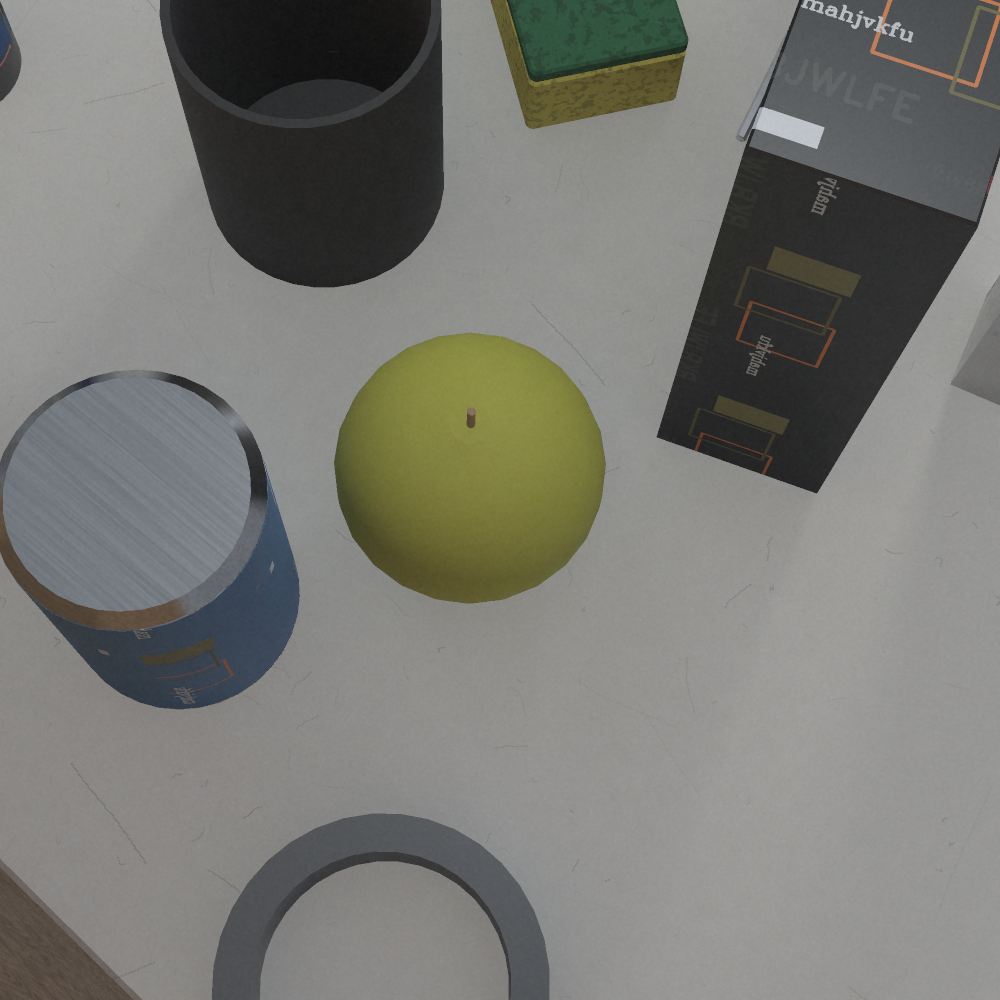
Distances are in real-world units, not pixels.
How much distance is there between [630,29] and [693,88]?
46 millimetres

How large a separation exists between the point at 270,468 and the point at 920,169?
259 mm

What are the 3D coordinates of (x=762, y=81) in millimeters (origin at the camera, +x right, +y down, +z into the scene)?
(95, -152, 639)

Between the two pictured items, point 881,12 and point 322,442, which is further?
point 322,442

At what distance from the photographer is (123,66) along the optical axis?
637mm

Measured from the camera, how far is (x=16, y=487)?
18.49 inches

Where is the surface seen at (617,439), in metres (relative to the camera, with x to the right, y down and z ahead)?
(0.040, -0.020, 0.595)

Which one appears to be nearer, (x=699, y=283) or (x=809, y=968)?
(x=809, y=968)

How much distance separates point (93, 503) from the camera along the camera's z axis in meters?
0.469

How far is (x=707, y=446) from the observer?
0.586 meters

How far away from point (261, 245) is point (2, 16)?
0.125m

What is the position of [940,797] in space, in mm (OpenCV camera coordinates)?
(140, 95, 559)

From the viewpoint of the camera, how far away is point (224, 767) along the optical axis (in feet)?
1.828

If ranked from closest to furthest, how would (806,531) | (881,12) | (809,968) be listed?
(881,12) → (809,968) → (806,531)

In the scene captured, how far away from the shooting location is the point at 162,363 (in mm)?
600

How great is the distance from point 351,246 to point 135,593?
17.1 cm

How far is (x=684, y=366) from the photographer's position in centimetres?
53.5

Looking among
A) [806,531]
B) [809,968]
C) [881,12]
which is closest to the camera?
[881,12]

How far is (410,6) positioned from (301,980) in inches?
12.10

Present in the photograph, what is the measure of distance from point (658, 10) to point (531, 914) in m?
0.306

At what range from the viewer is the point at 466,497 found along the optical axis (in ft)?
1.674

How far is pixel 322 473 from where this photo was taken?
23.19 inches
